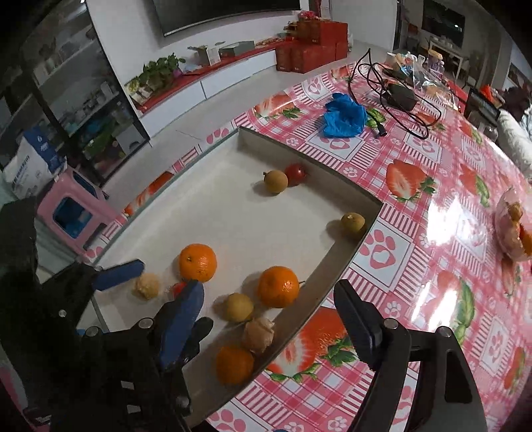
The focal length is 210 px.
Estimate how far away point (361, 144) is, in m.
0.270
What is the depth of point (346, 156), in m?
0.261
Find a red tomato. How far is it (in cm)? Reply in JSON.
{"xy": [296, 174], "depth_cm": 22.5}
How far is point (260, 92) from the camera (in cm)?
142.3
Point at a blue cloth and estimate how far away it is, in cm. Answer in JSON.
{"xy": [346, 117], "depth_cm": 28.9}
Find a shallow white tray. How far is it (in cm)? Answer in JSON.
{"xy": [216, 203], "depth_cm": 23.8}
